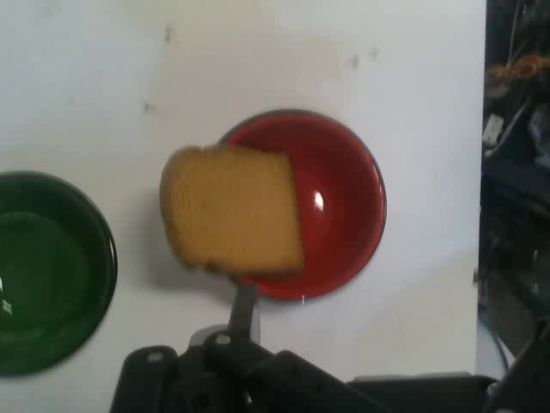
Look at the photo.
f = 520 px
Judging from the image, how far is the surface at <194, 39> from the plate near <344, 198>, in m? 0.201
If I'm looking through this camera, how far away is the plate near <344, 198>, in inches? 18.6
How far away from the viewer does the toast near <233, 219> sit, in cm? 40.2
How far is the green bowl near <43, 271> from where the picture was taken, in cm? 44.8
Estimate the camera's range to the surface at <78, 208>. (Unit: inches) 17.5
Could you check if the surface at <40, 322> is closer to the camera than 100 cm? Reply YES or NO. YES
